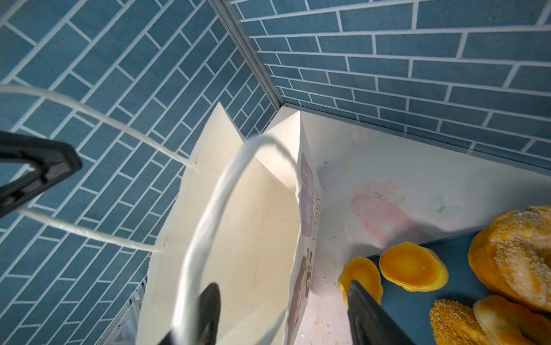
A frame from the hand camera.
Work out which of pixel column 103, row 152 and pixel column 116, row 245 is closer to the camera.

Pixel column 103, row 152.

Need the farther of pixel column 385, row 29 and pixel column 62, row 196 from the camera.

Pixel column 62, row 196.

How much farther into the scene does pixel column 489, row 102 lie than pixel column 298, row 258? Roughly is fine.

200 millimeters.

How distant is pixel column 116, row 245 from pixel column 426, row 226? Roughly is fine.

761 millimeters.

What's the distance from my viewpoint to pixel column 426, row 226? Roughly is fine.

365 millimeters.

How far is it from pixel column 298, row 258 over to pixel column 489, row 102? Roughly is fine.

410 millimeters.

